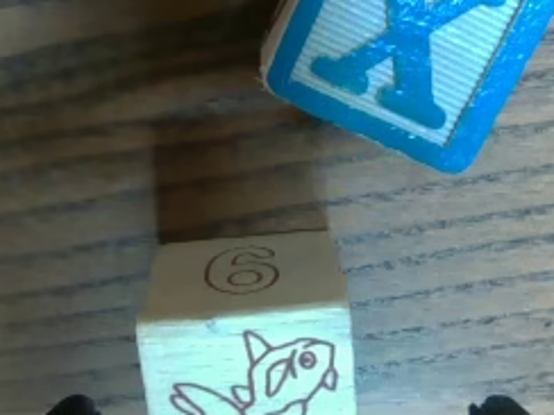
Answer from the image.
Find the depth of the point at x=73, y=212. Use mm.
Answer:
around 130 millimetres
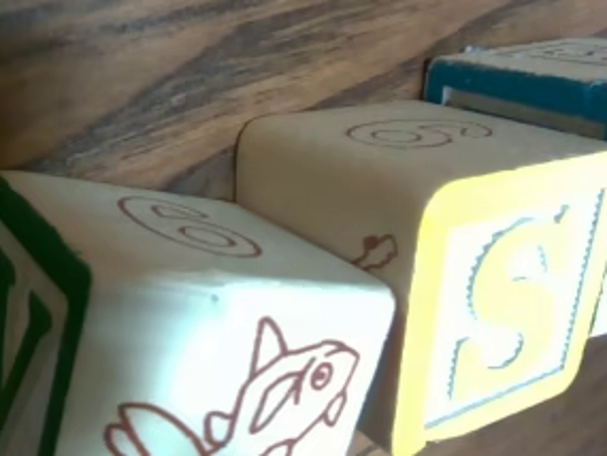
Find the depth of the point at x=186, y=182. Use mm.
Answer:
around 81 millimetres
